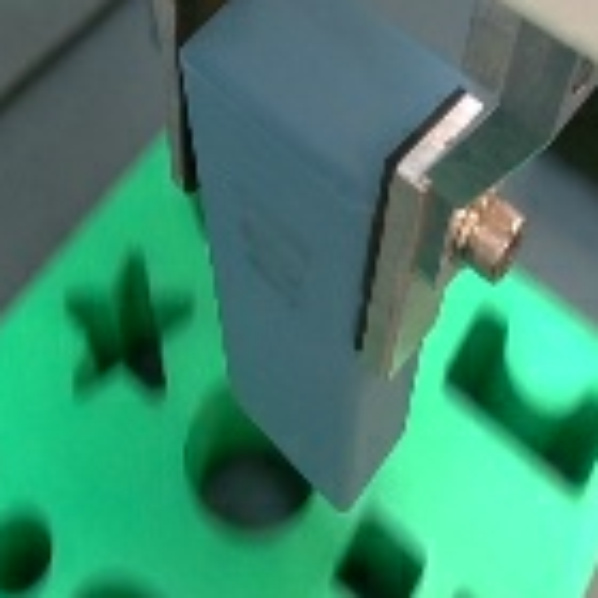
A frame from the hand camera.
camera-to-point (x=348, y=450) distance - 0.177 metres
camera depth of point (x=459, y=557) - 0.240 metres
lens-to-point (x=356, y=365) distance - 0.150 metres
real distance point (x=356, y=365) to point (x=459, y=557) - 0.117 metres
